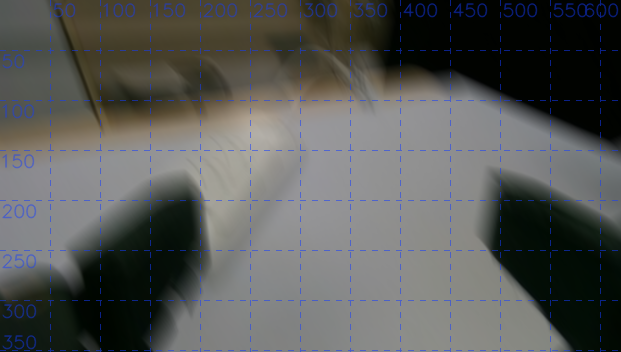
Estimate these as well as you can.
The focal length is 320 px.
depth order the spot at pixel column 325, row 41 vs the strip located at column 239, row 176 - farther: spot at pixel column 325, row 41
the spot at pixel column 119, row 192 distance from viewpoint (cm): 31
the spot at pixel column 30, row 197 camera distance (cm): 30
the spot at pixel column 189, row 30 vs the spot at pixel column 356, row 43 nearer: spot at pixel column 189, row 30
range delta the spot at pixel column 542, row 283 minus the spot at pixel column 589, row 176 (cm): -34
